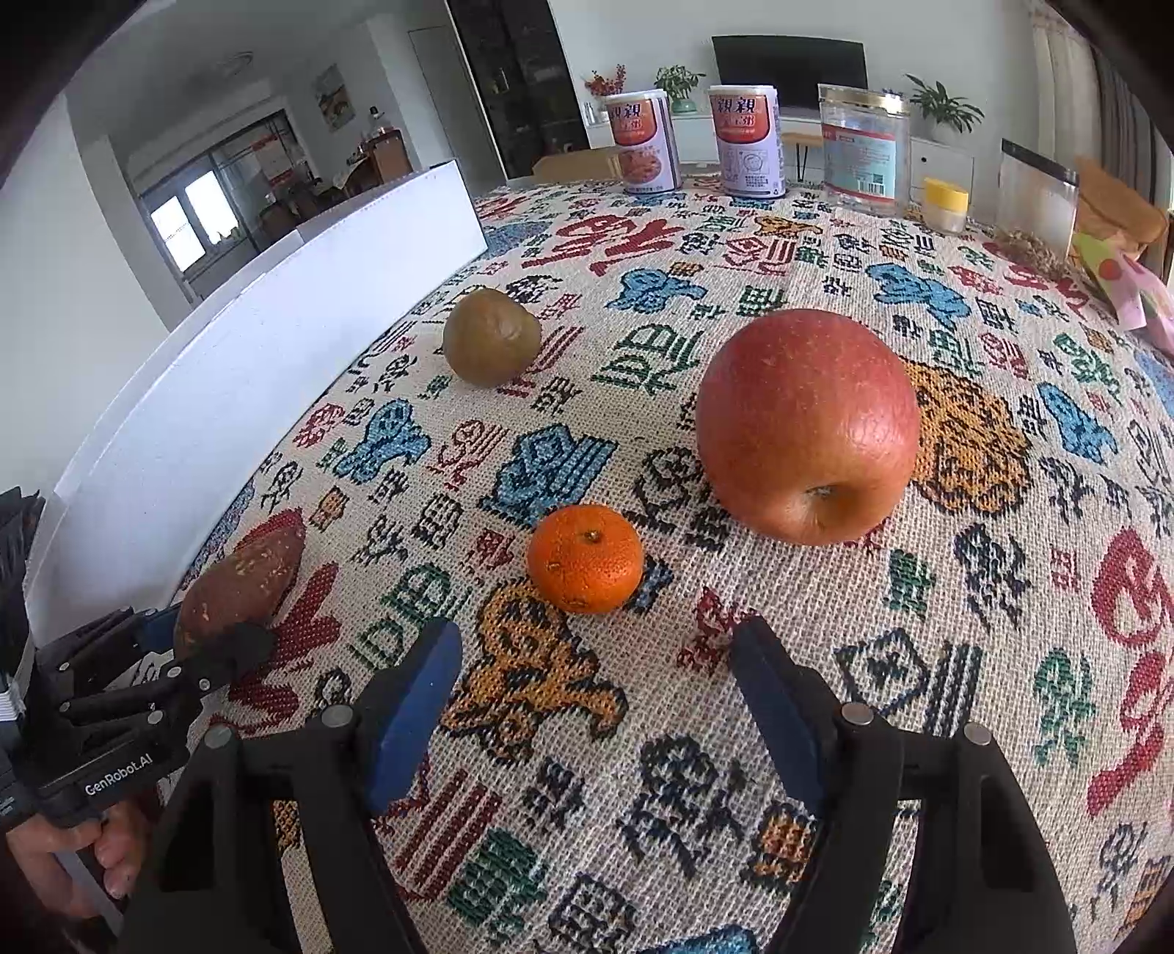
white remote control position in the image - not found
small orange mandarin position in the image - (585, 558)
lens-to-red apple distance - 0.093 meters
